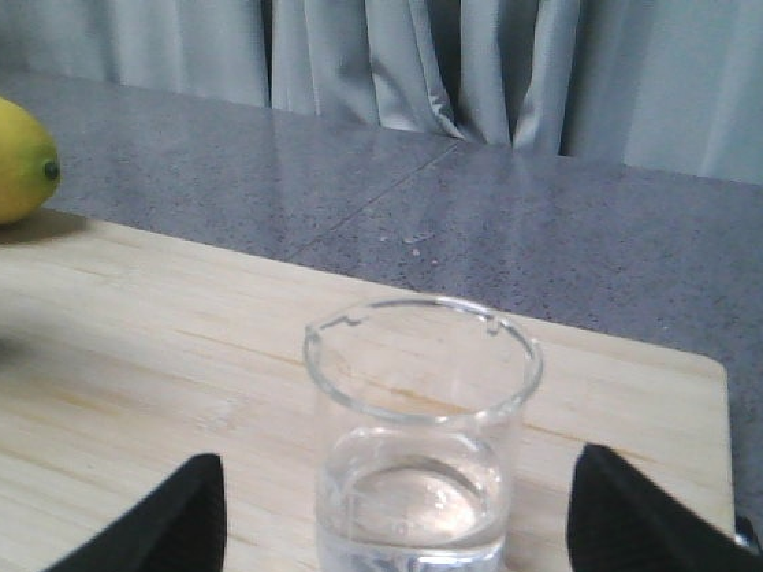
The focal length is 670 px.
sideways and up-down fingertip shift to the lemon at 11,158 ... 17 centimetres to the left, then 3 centimetres up
fingertips to the lemon at 11,158 along approach axis ... 21 centimetres
